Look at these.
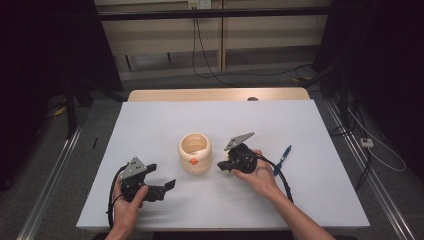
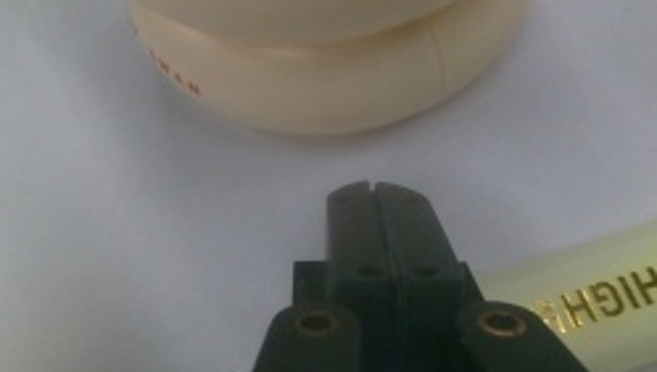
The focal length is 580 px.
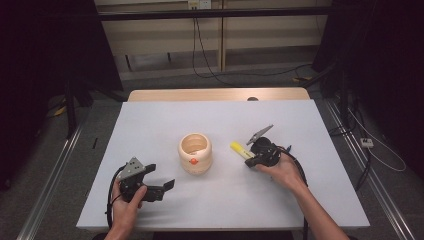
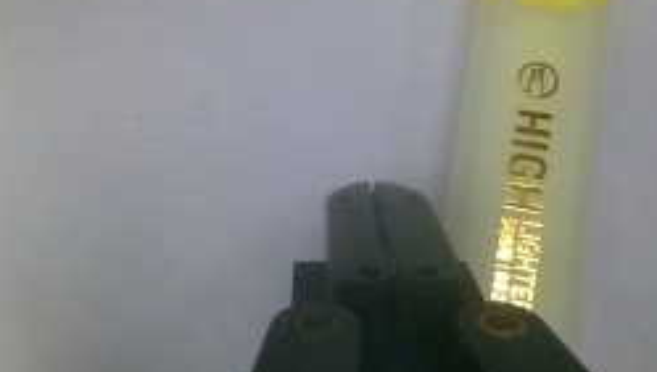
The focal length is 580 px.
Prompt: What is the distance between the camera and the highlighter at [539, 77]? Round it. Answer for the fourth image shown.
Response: Around 5 in.

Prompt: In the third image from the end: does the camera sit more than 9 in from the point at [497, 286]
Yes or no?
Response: No.

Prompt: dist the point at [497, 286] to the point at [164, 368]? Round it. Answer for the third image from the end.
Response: approx 3 in

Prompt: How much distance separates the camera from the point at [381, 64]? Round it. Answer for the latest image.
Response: I'd say 5 in.

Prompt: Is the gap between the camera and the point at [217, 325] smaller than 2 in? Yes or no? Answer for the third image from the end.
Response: No.

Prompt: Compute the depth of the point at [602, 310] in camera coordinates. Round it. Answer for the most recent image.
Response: 4 in from the camera.

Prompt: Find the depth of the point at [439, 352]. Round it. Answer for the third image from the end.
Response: The point at [439, 352] sits about 3 in away.

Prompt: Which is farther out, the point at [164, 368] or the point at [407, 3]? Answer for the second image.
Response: Probably the point at [164, 368].

